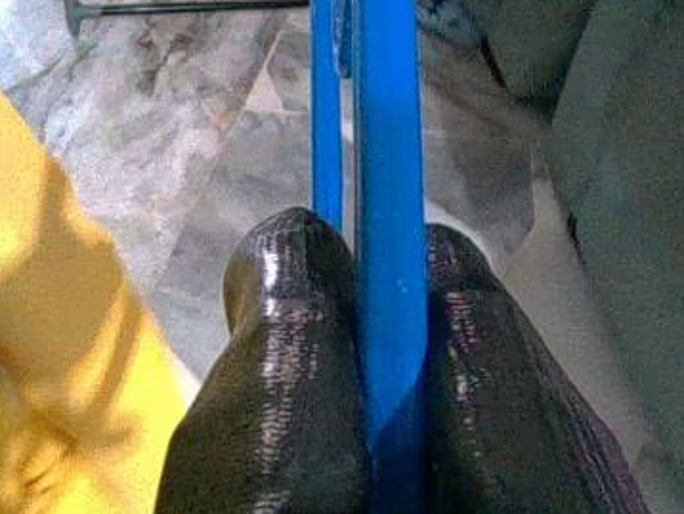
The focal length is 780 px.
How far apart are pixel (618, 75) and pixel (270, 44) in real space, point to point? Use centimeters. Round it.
56 centimeters
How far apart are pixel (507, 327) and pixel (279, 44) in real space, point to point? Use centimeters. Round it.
124 centimeters
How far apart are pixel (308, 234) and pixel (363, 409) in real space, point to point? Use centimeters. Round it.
2 centimeters
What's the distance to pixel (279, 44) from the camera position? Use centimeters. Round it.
125 centimeters
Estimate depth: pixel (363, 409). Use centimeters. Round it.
7 centimeters
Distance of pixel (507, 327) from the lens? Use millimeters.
71 millimeters
